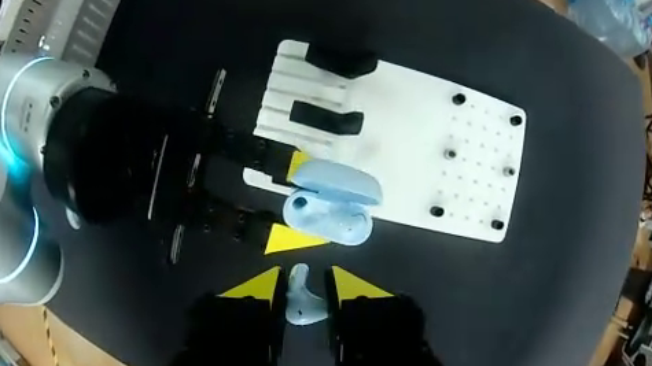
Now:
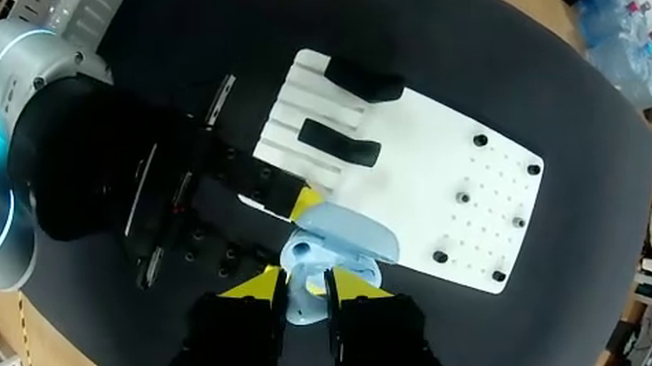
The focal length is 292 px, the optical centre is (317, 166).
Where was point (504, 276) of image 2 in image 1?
[503, 224]
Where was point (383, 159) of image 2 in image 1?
[369, 127]
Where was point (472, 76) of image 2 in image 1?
[444, 41]
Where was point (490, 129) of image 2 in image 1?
[467, 88]
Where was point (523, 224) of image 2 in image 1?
[514, 172]
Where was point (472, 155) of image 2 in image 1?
[453, 114]
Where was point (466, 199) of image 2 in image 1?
[453, 155]
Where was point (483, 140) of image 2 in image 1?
[462, 98]
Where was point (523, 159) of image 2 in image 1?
[504, 112]
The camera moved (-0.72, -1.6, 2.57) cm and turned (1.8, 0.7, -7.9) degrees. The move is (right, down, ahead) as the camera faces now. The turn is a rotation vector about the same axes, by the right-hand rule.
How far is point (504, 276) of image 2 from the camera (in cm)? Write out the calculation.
Same point in image 1: (503, 224)
Lens distortion: too large to triangulate
Estimated depth ≈ 24.0 cm
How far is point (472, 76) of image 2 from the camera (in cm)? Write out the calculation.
Same point in image 1: (444, 41)
Lens distortion: too large to triangulate
Estimated depth ≈ 26.8 cm
